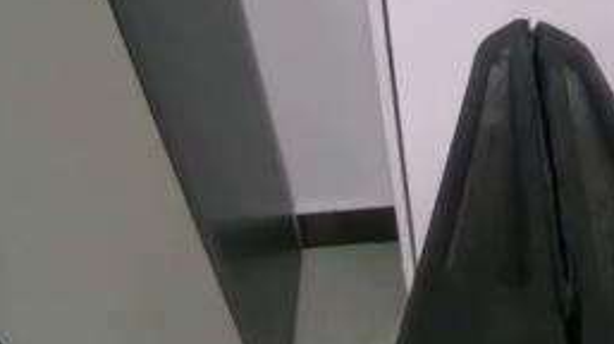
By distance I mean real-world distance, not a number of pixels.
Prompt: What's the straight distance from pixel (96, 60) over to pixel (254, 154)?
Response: 34.9 cm

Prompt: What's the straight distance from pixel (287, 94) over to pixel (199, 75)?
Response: 27.3 cm

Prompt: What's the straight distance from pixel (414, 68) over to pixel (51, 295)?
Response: 46.7 cm

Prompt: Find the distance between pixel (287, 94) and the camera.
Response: 104.2 cm

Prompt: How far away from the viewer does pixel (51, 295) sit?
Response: 87.8 cm

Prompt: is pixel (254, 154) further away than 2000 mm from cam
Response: no

